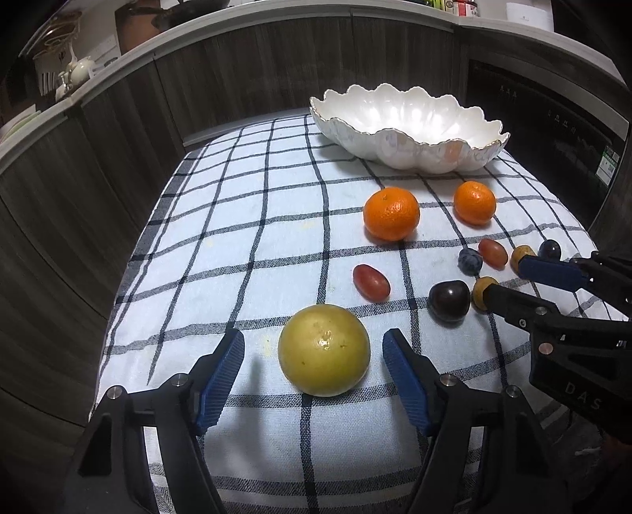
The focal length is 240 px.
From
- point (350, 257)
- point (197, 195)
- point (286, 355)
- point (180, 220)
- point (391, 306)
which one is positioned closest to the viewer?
point (286, 355)

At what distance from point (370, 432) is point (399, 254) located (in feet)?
0.427

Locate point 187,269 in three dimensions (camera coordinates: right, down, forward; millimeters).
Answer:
(-111, 0, 194)

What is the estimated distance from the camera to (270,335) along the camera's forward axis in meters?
0.151

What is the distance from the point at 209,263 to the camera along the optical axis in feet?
0.645

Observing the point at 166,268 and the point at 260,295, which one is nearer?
the point at 260,295

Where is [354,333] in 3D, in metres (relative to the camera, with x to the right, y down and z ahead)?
(0.019, 0.029, 0.105)

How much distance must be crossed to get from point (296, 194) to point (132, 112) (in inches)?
30.04

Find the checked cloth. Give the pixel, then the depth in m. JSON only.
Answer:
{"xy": [237, 244], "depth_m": 0.207}

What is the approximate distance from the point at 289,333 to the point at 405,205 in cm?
12.8

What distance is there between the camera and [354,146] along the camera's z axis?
235mm

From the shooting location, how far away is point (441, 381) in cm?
6.9

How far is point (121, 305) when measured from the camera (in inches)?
6.73

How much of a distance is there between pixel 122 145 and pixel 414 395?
99.4 centimetres

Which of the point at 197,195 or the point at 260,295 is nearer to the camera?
the point at 260,295

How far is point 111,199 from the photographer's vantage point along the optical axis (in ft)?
2.242

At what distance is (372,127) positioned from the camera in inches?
13.70

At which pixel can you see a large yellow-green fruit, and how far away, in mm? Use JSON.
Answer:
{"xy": [324, 350], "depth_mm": 98}

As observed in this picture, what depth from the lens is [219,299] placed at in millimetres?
172
